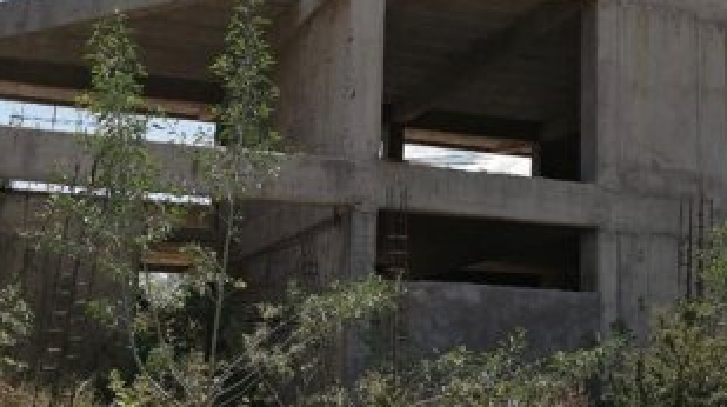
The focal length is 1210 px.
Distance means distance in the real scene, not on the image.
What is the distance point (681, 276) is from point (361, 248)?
5.48 metres

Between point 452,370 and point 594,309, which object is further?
point 594,309

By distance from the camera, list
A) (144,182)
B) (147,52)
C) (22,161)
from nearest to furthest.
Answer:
(144,182), (22,161), (147,52)

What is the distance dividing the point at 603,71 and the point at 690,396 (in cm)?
879

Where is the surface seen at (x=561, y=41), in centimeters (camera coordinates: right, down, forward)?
(379, -312, 2295)

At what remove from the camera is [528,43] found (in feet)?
71.7

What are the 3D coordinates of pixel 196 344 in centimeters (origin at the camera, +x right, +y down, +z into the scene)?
(-216, 184, 1618)

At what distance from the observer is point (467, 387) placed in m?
11.2

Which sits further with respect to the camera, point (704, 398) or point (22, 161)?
point (22, 161)

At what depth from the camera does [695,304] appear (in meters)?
12.5

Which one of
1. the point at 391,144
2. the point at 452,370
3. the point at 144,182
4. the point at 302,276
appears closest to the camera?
the point at 144,182

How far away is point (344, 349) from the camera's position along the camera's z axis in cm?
1715

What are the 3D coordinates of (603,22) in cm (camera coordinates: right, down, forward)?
(392, -296, 1949)

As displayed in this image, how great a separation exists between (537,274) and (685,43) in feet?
45.5

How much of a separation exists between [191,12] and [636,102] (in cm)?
798

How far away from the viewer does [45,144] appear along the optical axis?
657 inches

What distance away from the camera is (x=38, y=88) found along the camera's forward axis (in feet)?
86.5

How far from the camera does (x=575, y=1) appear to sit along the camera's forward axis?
20.0 metres

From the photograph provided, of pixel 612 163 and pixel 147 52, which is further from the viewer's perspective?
pixel 147 52

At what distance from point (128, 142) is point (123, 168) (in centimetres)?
21

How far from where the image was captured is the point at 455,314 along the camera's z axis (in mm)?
17769

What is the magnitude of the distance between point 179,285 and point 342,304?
70.1 inches

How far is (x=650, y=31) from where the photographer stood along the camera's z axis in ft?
65.1
